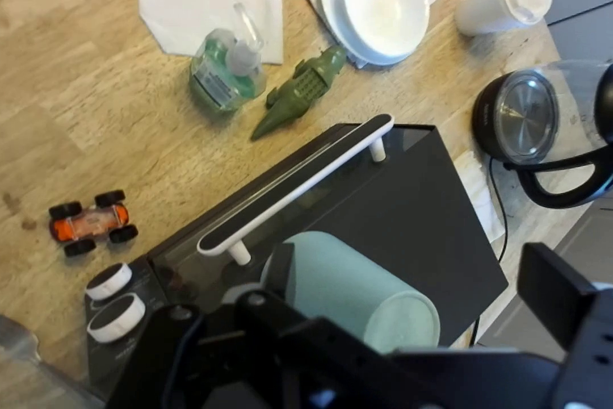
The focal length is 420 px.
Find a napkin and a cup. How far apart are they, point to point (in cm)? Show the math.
Napkin: at (180, 20), depth ≈ 47.7 cm
Cup: at (485, 16), depth ≈ 61.3 cm
Difference across the image ≈ 40.5 cm
Depth difference = 61.3 - 47.7 = 13.6 cm
Distance = √(difference across the image² + depth difference²) = √(40.5² + 13.6²) = 42.7 cm
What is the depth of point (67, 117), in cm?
43.6
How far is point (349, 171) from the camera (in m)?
0.40
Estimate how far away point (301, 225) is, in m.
0.36
